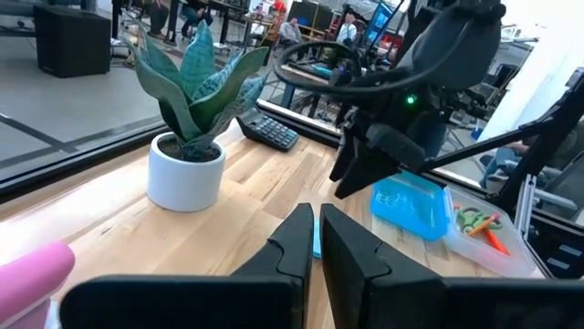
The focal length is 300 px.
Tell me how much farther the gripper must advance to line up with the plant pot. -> Approx. 0.247 m.
